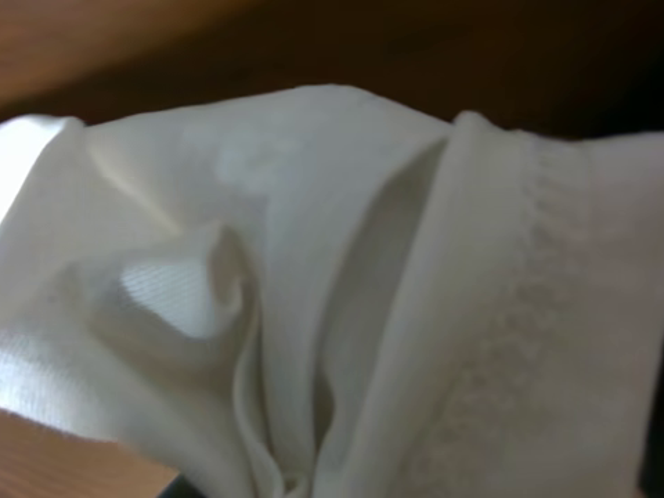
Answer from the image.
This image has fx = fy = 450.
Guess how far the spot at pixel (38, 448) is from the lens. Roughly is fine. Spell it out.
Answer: twenty-five centimetres
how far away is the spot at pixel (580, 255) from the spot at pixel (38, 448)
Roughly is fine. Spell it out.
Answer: twenty-nine centimetres
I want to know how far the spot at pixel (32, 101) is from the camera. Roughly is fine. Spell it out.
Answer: eighteen centimetres
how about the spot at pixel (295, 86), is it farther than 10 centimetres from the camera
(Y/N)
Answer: Y
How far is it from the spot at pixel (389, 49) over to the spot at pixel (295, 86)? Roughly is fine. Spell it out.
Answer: three centimetres
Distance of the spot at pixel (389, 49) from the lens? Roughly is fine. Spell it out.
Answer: thirteen centimetres
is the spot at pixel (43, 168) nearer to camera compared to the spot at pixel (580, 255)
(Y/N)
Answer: N
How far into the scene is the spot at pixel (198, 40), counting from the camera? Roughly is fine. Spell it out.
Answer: fifteen centimetres
